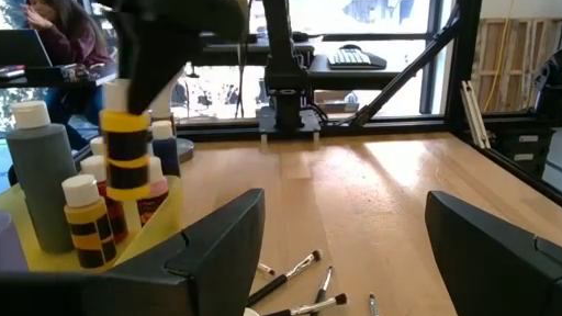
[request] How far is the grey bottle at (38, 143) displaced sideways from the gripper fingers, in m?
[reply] 0.279m to the left.
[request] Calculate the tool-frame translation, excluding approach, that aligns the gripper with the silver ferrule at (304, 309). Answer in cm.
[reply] 1.7cm to the left, then 18.2cm down.
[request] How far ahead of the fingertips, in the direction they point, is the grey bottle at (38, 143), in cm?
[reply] Approximately 22.7cm.
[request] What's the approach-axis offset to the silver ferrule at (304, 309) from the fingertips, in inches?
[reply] Approximately 5.5in.
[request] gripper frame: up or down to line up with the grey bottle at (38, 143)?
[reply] Down.
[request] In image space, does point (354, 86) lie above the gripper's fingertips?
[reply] Yes.
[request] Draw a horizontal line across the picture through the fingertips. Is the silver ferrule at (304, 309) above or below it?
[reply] Below.
